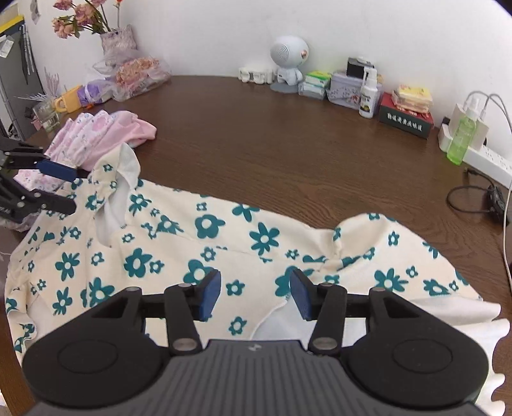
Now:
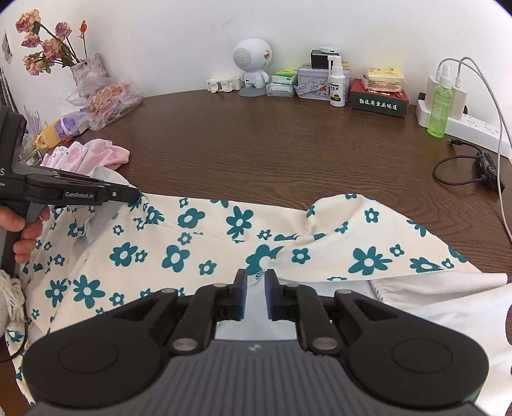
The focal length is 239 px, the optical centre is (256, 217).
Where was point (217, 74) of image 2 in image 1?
[250, 64]
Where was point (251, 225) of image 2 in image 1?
moved
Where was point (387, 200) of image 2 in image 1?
[403, 216]
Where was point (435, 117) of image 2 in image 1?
[456, 144]
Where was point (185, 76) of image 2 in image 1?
[217, 61]
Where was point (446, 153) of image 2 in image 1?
[461, 181]
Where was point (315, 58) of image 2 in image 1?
[351, 67]
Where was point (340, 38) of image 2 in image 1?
[378, 51]
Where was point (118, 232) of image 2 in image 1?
moved
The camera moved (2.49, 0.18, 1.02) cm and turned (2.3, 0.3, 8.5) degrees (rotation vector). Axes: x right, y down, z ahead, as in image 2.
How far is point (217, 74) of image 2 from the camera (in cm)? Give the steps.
In image 1: (250, 64)
Lens distortion: too large to triangulate
Depth ≈ 54.2 cm
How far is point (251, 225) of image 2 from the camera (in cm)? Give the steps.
In image 1: it moved, so can't triangulate
Depth ≈ 21.6 cm
